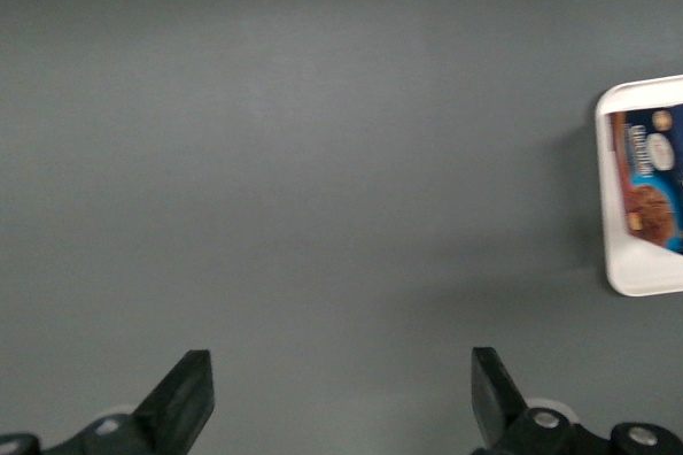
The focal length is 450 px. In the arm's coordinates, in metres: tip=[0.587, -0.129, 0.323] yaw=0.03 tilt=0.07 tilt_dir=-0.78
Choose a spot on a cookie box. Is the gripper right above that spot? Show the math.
Cookie box: at (672, 177)
Going straight down, the gripper lands at: (343, 177)
Gap right in the picture ≈ 0.329 m
Gap up in the picture ≈ 0.016 m
Picture right, in the arm's axes = (cos(yaw), sin(yaw)) = (cos(0.03), sin(0.03)) = (1.000, 0.030)
Picture up, in the arm's axes = (-sin(yaw), cos(yaw)) = (-0.030, 1.000)
Move = gap right · picture right + gap up · picture up = 0.329 · (1.000, 0.030) + 0.016 · (-0.030, 1.000) = (0.329, 0.026) m
Goal = tip + move = (0.587, -0.129) + (0.329, 0.026) = (0.916, -0.103) m
Distance to move = √(0.329² + 0.026²) = 0.330 m
Lined up (within 0.02 m)? 0.330 ≥ 0.02, so no
